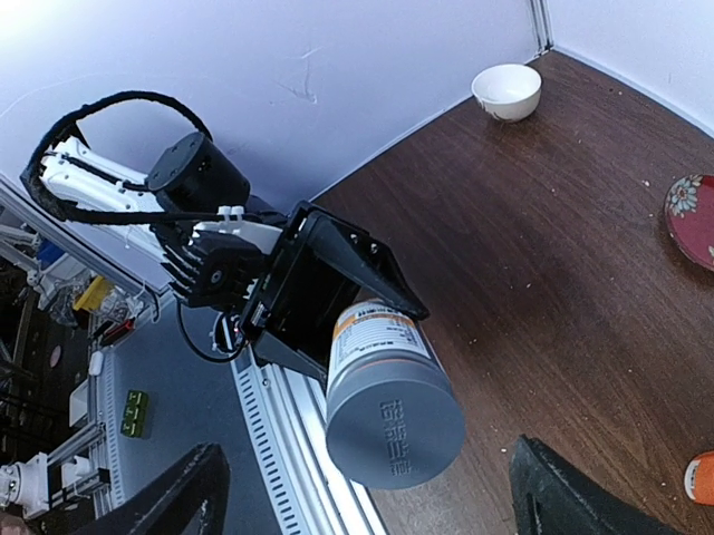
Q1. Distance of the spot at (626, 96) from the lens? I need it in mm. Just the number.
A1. 500

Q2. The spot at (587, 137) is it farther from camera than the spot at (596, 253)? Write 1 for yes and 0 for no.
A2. 1

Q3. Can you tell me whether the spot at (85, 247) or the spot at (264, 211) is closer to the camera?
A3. spot at (264, 211)

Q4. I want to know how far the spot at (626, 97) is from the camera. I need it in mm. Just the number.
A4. 497

